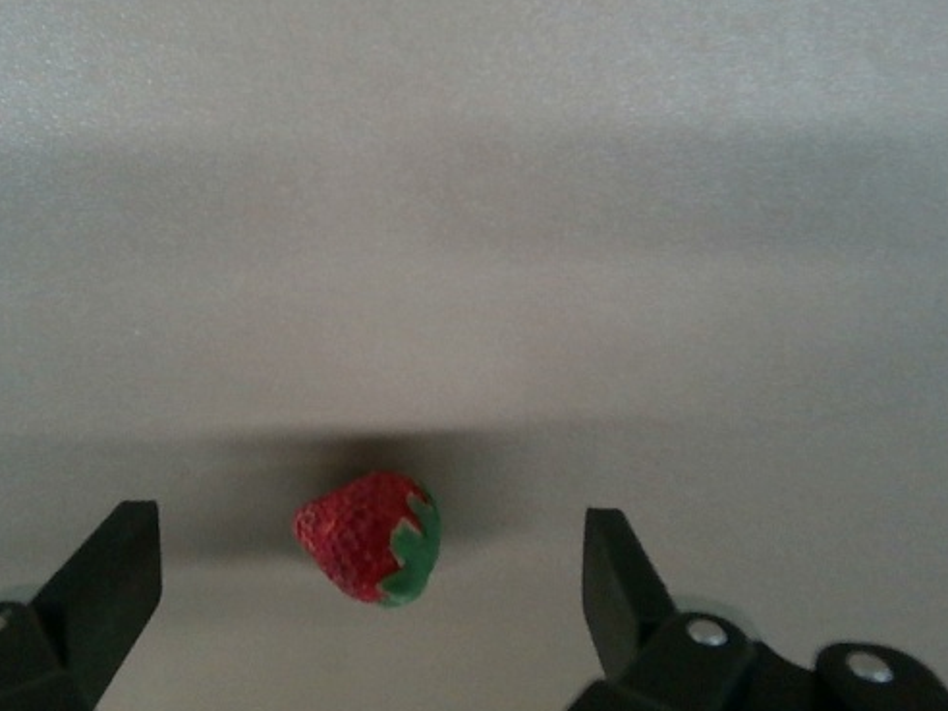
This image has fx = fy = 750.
By my estimate, the strawberry is 173 millimetres from the camera.
The estimated width of the strawberry is 30 millimetres.
